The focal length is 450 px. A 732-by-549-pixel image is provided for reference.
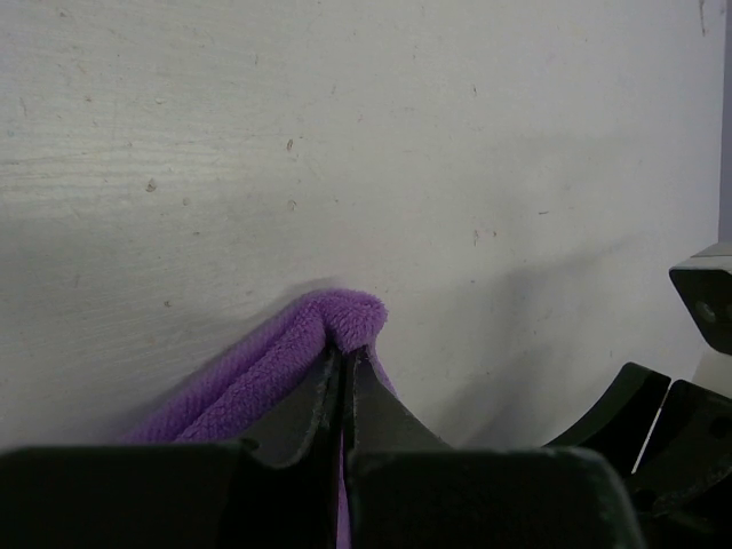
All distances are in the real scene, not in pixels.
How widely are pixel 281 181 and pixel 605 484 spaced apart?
125 millimetres

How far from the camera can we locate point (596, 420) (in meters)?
0.19

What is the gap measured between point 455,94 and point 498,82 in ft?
0.11

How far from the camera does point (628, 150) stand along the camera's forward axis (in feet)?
1.04

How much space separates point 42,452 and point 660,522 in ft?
0.54

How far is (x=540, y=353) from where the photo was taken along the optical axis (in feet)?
0.83

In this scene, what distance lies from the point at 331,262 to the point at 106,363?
0.07 meters

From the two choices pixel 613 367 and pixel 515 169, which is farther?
pixel 613 367

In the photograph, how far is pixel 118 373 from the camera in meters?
0.11

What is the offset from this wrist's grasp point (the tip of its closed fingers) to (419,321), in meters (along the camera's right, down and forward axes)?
(0.027, -0.006, 0.036)

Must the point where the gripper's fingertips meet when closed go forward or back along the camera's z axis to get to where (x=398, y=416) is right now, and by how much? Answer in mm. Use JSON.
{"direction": "back", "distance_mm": 61}

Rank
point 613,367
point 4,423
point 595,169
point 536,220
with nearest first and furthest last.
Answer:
point 4,423 < point 536,220 < point 595,169 < point 613,367

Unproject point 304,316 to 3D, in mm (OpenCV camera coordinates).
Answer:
(-22, 12, 140)

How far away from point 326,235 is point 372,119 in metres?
0.05

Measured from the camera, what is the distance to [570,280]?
27.0 cm

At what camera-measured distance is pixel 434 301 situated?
18.9 cm

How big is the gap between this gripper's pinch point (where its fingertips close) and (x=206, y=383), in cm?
4.6

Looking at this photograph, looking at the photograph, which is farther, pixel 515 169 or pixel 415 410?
pixel 515 169

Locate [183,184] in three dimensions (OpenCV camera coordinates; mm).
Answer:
(-51, -25, 120)

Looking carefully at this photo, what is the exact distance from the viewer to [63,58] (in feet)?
0.33

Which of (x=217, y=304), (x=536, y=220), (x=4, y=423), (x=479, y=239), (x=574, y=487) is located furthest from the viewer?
(x=536, y=220)

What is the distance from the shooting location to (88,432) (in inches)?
4.28

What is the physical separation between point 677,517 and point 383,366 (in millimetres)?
103

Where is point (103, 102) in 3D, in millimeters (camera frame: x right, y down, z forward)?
(-65, -42, 107)

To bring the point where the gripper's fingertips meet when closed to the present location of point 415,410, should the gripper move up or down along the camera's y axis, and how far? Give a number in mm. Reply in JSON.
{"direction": "down", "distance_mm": 31}

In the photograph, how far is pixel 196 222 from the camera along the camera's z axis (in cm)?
12.3
